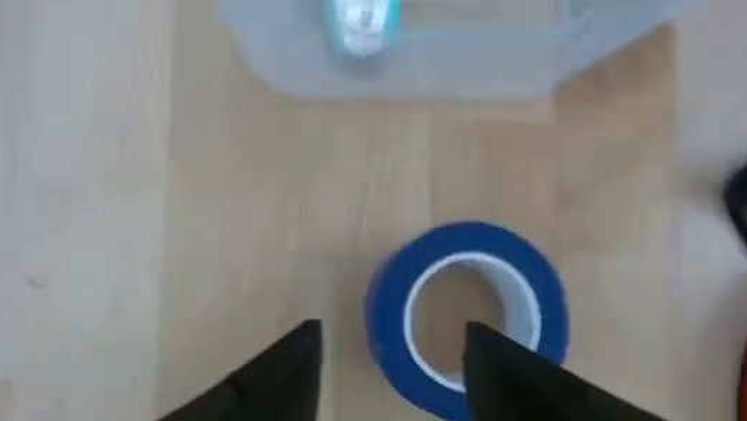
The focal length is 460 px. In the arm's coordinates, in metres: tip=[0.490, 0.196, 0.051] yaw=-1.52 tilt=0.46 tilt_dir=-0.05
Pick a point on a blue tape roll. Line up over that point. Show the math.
Blue tape roll: at (477, 243)
Where the gripper would land: (382, 337)
Gap right in the picture ≈ 0.027 m
Gap up in the picture ≈ 0.026 m
Picture right, in the arm's axes = (cos(yaw), sin(yaw)) = (cos(-1.52), sin(-1.52)) = (0.051, -0.999)
Picture up, in the arm's axes = (-sin(yaw), cos(yaw)) = (0.999, 0.051)
Move = gap right · picture right + gap up · picture up = 0.027 · (0.051, -0.999) + 0.026 · (0.999, 0.051) = (0.027, -0.026) m
Target = tip + move = (0.490, 0.196) + (0.027, -0.026) = (0.517, 0.170) m
Length of the move = √(0.027² + (-0.026)²) = 0.037 m
Lined up to begin with (within 0.02 m)? 0.037 ≥ 0.02, so no
